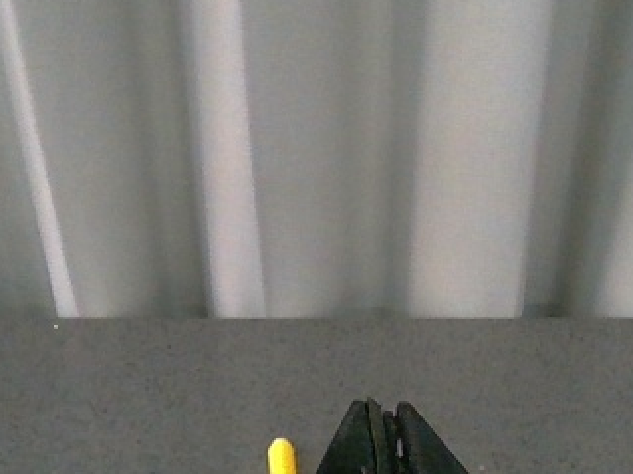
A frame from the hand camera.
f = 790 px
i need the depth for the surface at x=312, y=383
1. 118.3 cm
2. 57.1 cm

2. 57.1 cm

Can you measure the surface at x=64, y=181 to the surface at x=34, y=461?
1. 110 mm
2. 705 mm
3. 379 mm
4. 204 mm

4. 204 mm

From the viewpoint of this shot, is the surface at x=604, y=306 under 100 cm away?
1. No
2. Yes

2. Yes

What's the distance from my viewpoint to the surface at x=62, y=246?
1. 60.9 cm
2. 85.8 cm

1. 60.9 cm

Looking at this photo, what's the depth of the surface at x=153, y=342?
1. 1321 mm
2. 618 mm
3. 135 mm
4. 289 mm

2. 618 mm

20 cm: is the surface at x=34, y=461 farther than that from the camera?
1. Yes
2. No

1. Yes

